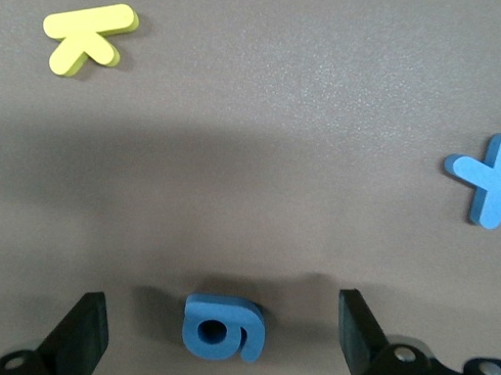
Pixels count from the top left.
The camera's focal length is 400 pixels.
As shown by the wrist cam, the gripper reaches the small blue curled letter in aim by moving down.
From the viewpoint of this photo, the small blue curled letter is 6.4 inches away.
